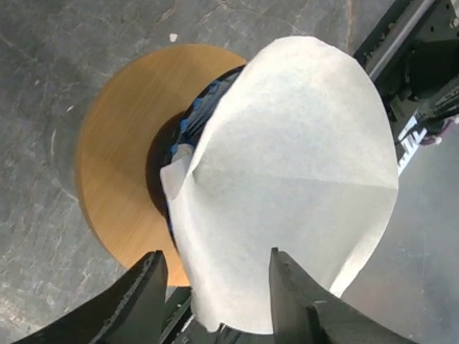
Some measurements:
Q: How should I move, left or right, to get my gripper in line with the paper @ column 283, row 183?
A: right
Q: depth of the paper
In metres, please. Just the number.
A: 0.212
